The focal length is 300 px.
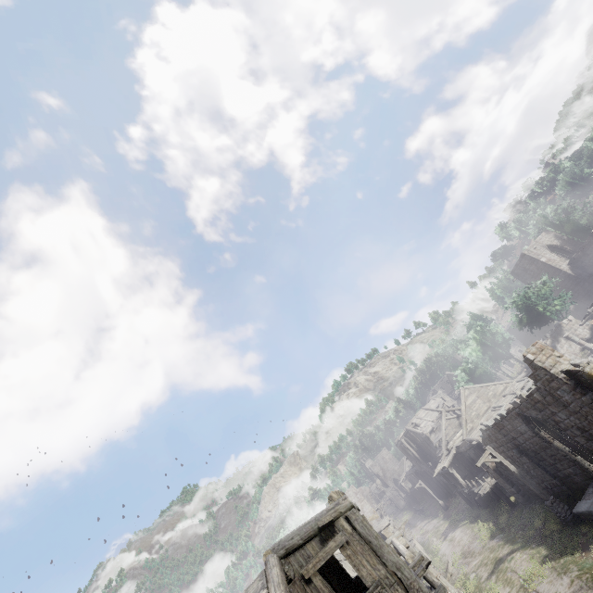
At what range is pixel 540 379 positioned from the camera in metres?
14.5

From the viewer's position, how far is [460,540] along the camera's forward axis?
2842 cm

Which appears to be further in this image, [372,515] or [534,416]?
[372,515]

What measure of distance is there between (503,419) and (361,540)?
16307 mm

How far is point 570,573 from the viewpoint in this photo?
522 inches

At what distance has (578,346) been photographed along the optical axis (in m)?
28.6

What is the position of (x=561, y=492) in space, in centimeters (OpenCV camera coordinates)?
(1649, 1218, 1842)

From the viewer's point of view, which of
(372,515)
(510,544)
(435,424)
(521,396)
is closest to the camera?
(521,396)

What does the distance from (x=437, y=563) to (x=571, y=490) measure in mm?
19471

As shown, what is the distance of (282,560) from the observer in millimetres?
7551

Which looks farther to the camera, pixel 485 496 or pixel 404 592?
pixel 485 496

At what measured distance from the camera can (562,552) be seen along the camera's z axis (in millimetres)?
14688

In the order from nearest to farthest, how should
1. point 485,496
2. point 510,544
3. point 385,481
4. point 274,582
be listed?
point 274,582 → point 510,544 → point 485,496 → point 385,481

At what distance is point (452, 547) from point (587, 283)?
32.1m

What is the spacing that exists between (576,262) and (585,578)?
34.3 metres

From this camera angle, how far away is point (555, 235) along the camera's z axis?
127ft

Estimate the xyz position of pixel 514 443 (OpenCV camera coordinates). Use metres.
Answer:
(14.39, 9.68, 19.55)

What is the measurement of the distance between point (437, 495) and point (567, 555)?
142 feet

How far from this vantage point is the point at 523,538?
62.9ft

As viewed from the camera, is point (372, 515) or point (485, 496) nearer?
point (485, 496)

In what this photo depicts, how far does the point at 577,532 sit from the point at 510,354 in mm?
30514

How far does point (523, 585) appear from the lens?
15414 millimetres

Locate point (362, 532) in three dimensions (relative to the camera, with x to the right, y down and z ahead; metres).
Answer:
(1.70, 6.05, 7.61)
